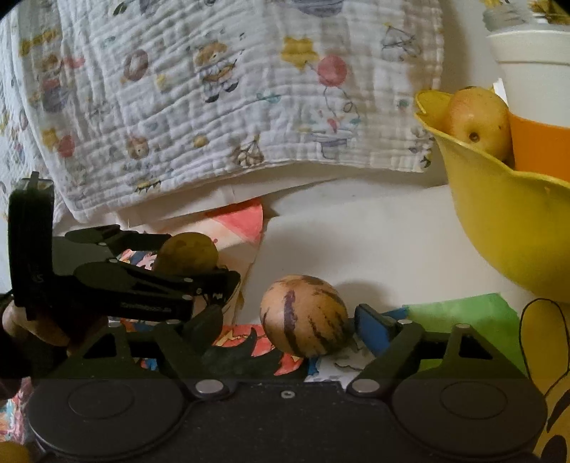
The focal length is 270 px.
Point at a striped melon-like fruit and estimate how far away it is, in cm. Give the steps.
Pixel: (303, 315)
Edges: (261, 323), (345, 307)
Size in pixels = √((345 − 261)² + (323 − 307)²) = 86 px
Physical size ≈ 4.5 cm
Depth = focal length × physical size ÷ size in pixels = 270 × 4.5 ÷ 86 = 14.1 cm
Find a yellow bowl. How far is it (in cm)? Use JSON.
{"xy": [513, 216], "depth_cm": 9.0}
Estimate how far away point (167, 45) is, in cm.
17.4
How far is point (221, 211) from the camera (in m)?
0.310
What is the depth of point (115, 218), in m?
0.357
